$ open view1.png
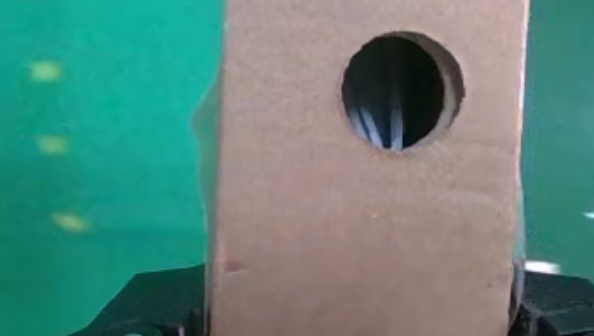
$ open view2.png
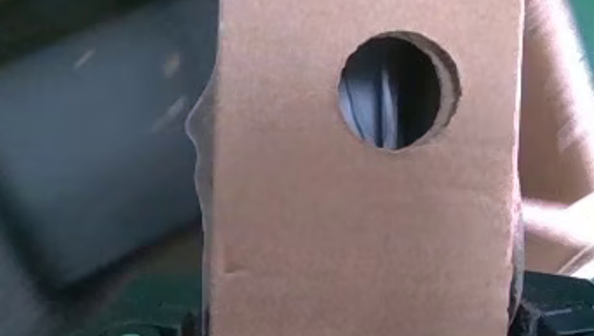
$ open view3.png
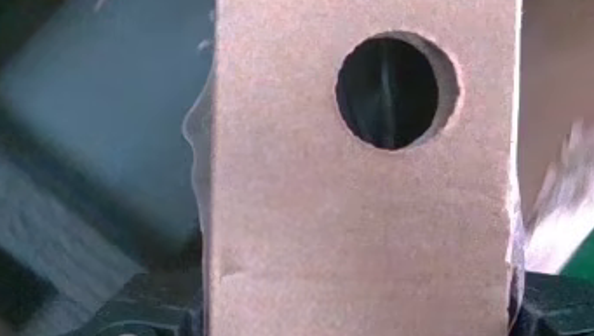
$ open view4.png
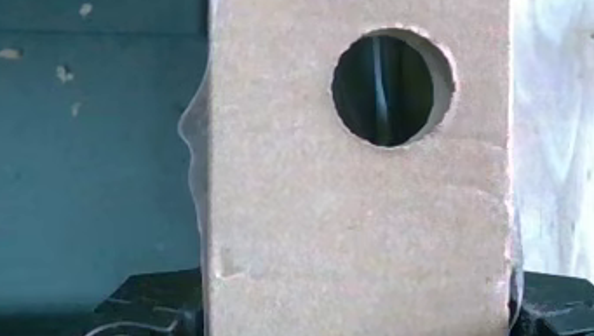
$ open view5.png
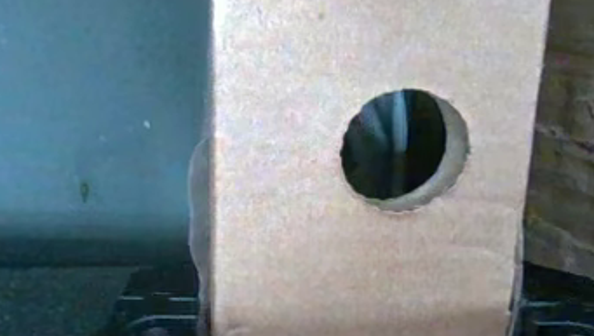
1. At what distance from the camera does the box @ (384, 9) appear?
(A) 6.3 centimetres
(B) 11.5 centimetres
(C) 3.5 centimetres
B
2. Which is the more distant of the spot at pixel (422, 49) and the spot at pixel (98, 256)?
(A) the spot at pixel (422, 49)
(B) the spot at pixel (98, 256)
B
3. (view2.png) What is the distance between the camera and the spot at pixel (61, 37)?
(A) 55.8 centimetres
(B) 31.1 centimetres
A
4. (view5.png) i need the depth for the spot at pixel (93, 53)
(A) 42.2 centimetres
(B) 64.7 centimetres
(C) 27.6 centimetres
C
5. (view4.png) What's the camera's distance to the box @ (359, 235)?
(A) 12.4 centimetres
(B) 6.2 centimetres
A
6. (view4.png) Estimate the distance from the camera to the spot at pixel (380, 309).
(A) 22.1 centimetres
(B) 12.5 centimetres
B
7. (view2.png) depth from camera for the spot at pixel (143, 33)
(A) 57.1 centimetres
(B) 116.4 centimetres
A
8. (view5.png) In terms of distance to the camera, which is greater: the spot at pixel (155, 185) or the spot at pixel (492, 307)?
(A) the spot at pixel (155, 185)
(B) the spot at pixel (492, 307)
A
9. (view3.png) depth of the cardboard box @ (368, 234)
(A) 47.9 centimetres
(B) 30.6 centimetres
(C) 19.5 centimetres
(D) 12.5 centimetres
D
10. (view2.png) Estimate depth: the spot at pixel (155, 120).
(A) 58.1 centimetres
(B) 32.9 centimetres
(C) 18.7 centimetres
A
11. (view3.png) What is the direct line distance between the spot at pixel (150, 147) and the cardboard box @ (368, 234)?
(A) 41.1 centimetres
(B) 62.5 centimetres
A
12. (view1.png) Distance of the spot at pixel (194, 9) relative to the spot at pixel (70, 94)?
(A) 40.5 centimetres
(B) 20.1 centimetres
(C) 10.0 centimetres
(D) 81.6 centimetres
C
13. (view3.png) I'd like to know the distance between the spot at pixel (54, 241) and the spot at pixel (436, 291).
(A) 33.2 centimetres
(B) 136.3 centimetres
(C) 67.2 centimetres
A
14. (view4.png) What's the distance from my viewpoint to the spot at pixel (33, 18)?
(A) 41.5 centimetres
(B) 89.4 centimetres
A
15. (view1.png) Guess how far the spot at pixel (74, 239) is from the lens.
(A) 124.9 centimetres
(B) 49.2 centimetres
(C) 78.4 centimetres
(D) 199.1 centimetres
B
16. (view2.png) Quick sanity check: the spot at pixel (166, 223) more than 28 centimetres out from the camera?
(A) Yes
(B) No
A
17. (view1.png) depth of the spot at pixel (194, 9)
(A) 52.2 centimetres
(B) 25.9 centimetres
A
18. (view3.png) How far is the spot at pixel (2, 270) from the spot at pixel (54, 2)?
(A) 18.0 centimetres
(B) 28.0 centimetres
A
